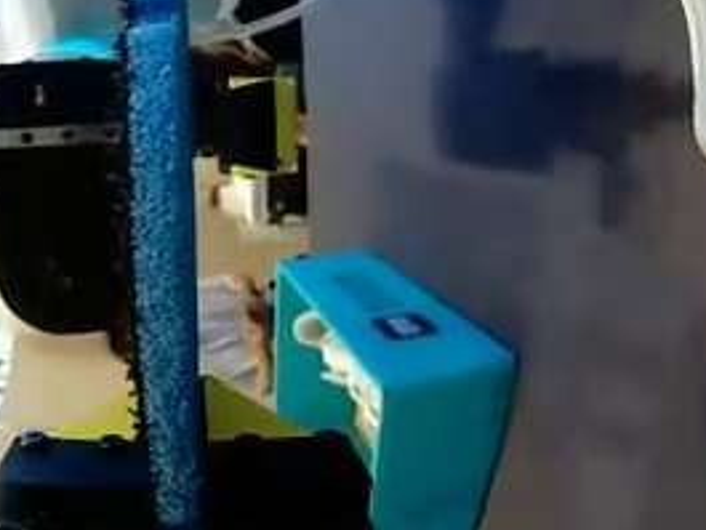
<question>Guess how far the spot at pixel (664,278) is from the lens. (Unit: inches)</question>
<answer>13.4 inches</answer>
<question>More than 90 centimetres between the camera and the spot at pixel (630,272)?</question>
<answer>no</answer>
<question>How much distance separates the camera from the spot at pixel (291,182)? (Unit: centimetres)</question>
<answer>191.2 centimetres</answer>
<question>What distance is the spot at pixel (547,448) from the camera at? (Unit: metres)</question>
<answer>0.467 metres</answer>
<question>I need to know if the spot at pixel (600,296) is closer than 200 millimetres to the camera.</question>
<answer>no</answer>
